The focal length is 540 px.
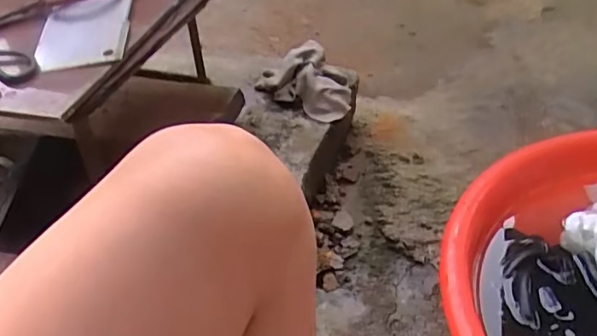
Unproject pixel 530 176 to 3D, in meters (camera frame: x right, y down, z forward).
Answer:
(0.351, 0.014, 0.808)

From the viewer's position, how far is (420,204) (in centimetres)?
96.8

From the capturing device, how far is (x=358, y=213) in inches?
35.56

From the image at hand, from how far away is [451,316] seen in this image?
57.8cm

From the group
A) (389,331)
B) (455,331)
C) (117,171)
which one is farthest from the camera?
(389,331)

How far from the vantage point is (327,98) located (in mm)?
930

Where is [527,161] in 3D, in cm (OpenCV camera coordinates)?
(33.6, -0.9, 78.7)

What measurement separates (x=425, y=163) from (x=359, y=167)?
155 millimetres

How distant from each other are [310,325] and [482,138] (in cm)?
88.9

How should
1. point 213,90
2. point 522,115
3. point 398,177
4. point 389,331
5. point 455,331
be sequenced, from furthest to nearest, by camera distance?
point 522,115
point 398,177
point 213,90
point 389,331
point 455,331

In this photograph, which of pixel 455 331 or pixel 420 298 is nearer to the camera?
pixel 455 331

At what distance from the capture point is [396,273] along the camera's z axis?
83.5 cm

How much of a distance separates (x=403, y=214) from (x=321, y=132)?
0.205m

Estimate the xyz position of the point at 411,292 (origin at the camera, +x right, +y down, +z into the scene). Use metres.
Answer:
(0.171, 0.187, 0.808)

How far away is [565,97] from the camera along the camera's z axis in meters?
1.194

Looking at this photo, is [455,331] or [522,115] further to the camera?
[522,115]

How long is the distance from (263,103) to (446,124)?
434 mm

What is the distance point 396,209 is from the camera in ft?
3.094

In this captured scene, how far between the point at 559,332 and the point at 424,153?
52.6 centimetres

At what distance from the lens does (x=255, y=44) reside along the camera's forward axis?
1417 mm

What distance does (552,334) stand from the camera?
62.3 centimetres

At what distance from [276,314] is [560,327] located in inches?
17.67
